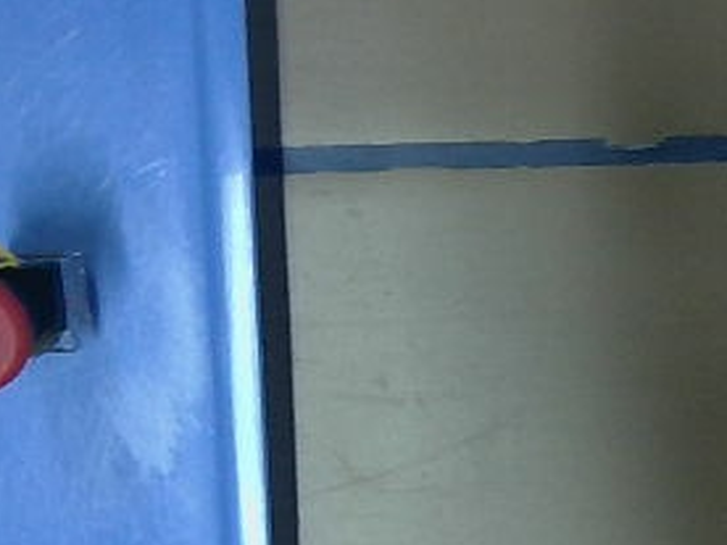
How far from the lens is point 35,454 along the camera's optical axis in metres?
0.487

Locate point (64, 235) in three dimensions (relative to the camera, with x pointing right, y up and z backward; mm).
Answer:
(-109, 13, -470)

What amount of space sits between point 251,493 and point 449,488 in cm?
7.6

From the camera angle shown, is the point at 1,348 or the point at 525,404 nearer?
the point at 1,348

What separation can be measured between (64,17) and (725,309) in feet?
0.861

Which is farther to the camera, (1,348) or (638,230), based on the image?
(638,230)

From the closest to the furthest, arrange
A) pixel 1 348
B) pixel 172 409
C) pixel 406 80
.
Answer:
pixel 1 348 → pixel 406 80 → pixel 172 409

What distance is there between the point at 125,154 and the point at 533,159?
148mm

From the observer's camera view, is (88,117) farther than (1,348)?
Yes

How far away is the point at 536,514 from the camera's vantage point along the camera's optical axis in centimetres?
47.2

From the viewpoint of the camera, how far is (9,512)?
19.37 inches

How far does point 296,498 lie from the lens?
48.1 centimetres

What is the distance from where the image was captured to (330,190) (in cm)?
45.8

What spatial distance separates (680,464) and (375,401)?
4.77 inches

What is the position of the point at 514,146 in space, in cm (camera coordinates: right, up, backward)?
(5.5, 4.6, -44.7)

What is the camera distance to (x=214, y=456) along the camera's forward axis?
0.476m

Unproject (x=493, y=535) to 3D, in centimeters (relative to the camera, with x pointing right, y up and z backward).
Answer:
(5.1, -10.4, -47.5)

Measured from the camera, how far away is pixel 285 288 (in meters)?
0.466

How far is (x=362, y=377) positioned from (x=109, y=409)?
0.317 ft

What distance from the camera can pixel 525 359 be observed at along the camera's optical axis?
0.461m

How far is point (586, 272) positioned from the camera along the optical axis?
0.452 meters

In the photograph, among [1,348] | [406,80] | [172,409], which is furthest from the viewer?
[172,409]

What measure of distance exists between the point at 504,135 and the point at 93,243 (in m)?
0.157
